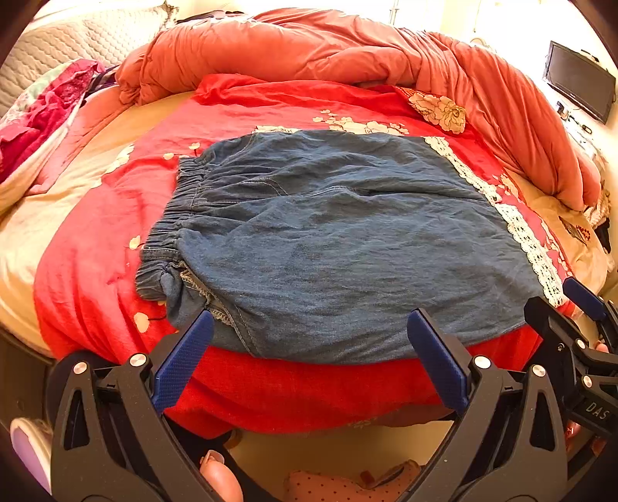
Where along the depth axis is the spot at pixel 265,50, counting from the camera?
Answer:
0.46 m
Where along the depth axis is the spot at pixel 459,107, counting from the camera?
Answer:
0.45 m
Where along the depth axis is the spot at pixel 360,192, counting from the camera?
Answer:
0.27 m
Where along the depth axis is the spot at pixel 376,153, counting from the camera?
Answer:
0.35 m
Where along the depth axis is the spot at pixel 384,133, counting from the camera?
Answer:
0.38 m
